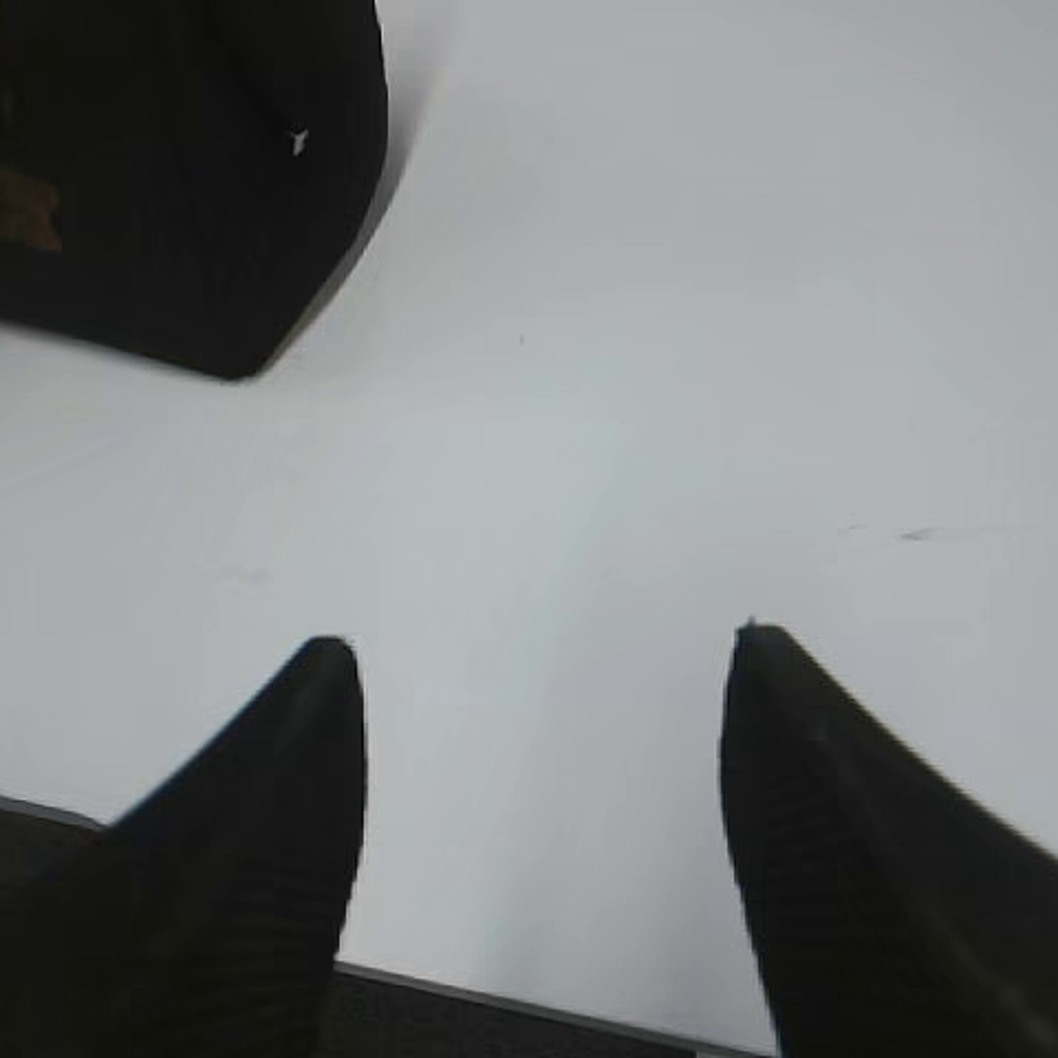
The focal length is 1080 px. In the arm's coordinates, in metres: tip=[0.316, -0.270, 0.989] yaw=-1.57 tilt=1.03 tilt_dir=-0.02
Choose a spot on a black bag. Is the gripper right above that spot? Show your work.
Black bag: pixel (139, 166)
Going straight down, the gripper lands at: (512, 1019)
Gap right in the picture ~ -0.132 m
Gap up in the picture ~ 0.260 m
Picture right, in the arm's axes = (cos(yaw), sin(yaw)) = (cos(-1.57), sin(-1.57)) = (0.001, -1.000)
Picture up, in the arm's axes = (-sin(yaw), cos(yaw)) = (1.000, 0.001)
Move = gap right * picture right + gap up * picture up = -0.132 * (0.001, -1.000) + 0.260 * (1.000, 0.001) = (0.260, 0.132) m
New position = tip + move = (0.316, -0.270) + (0.260, 0.132) = (0.576, -0.138) m
Distance to move = sqrt(0.260**2 + 0.132**2) = 0.292 m
Lined up (within 0.02 m)? 0.292 >= 0.02, so no
